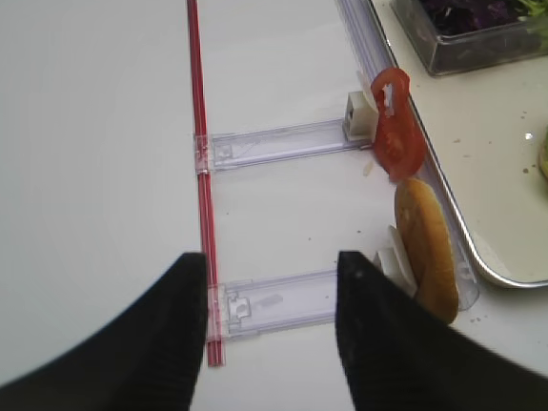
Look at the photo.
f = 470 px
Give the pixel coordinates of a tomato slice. (394, 133)
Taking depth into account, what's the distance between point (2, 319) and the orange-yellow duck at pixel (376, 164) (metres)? I can't spot any orange-yellow duck.
